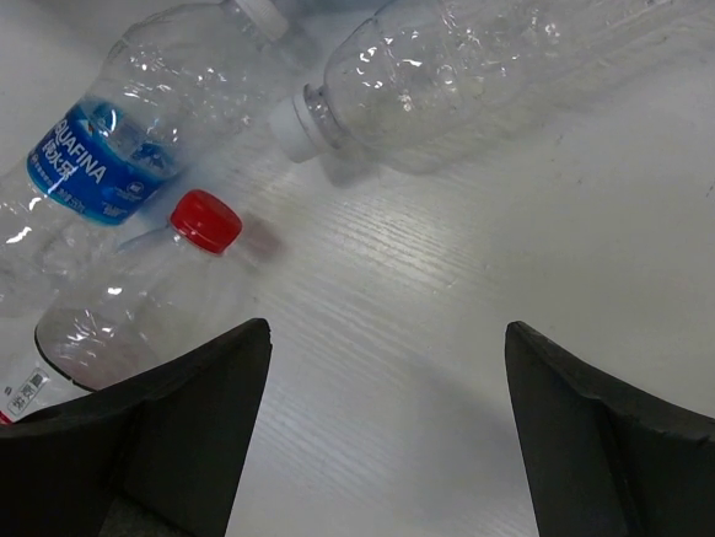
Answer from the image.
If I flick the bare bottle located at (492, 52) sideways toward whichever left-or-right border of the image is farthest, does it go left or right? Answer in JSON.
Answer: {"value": "left"}
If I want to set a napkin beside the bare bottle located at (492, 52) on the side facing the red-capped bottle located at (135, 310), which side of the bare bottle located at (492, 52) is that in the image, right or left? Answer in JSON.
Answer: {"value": "left"}
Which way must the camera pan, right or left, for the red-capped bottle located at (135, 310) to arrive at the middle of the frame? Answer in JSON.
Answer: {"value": "left"}
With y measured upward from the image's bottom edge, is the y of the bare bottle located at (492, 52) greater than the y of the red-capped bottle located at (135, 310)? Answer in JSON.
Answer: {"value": "yes"}
